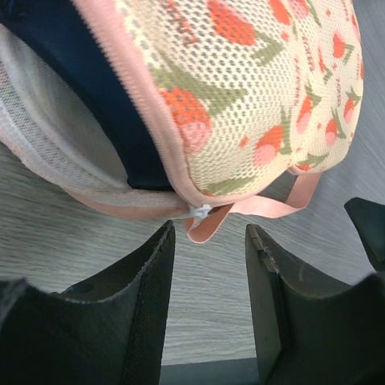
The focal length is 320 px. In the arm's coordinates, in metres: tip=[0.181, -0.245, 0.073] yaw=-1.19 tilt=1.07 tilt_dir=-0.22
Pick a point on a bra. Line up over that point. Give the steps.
Bra: pixel (83, 72)
Where the gripper would land: (139, 219)
Gap right in the image ≈ -0.061 m
Gap up in the image ≈ 0.061 m
Image right, in the arm's axes = (cos(yaw), sin(yaw)) = (cos(-1.19), sin(-1.19)) = (0.372, -0.928)
Image up, in the arm's axes = (-sin(yaw), cos(yaw)) = (0.928, 0.372)
Move = gap right × image right + gap up × image up = -0.061 × (0.372, -0.928) + 0.061 × (0.928, 0.372) = (0.034, 0.079) m
Target = tip + move = (0.181, -0.245) + (0.034, 0.079) = (0.215, -0.166) m
Distance to move = √(0.034² + 0.079²) = 0.086 m
Lined up to begin with (within 0.02 m)? 0.086 ≥ 0.02, so no
